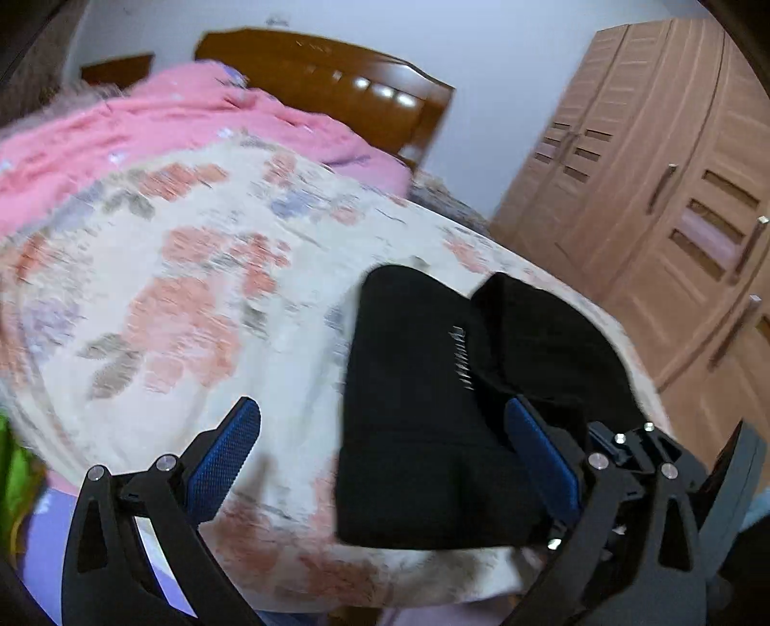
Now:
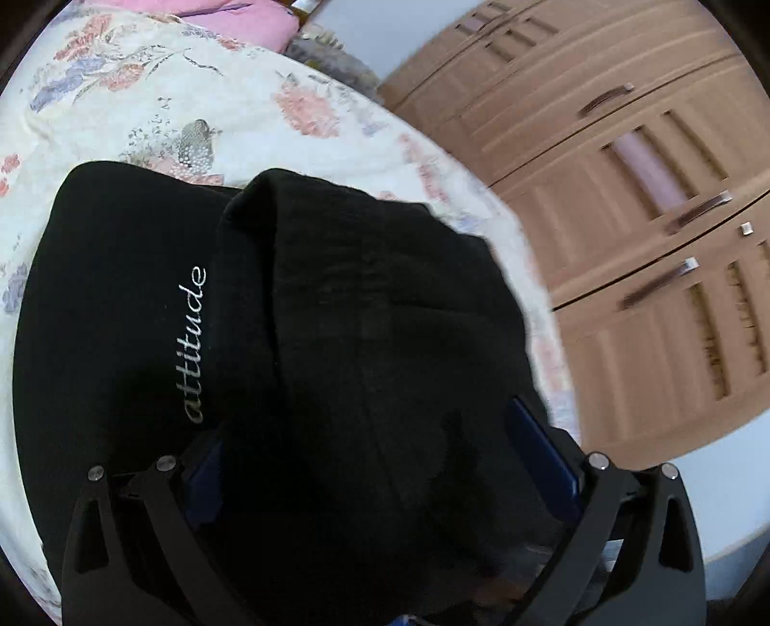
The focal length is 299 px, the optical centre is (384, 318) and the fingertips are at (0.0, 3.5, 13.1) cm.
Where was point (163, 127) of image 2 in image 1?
[394, 258]
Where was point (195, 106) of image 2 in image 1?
[403, 246]
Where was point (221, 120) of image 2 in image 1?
[424, 258]
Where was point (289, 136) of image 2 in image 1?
[465, 272]
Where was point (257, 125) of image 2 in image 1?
[445, 264]
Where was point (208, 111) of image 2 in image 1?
[414, 251]
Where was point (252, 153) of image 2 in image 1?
[450, 282]
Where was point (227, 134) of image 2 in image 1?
[432, 267]
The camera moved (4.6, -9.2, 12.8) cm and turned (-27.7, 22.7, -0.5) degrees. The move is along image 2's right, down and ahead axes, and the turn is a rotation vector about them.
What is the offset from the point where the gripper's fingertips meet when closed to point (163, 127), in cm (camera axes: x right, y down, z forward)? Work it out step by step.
Match in image 1: (394, 258)
Lens distortion: too large to triangulate
Estimated depth ≈ 14.2 cm
Right of the camera ≈ -16.6 cm
Down from the camera ≈ -14.3 cm
From the fingertips = (right, down, depth) - fingertips = (-16.6, -14.3, 14.2) - (0.0, 3.5, 13.1) = (-16.6, -17.8, 1.1) cm
Between the fingers? no
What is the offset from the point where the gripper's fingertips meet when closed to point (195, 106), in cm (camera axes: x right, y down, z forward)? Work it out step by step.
Match in image 1: (403, 246)
Lens distortion: too large to triangulate
Estimated depth ≈ 16.5 cm
Right of the camera ≈ -16.0 cm
Down from the camera ≈ -17.9 cm
From the fingertips = (right, down, depth) - fingertips = (-16.0, -17.9, 16.5) - (0.0, 3.5, 13.1) = (-16.0, -21.4, 3.4) cm
Between the fingers? no
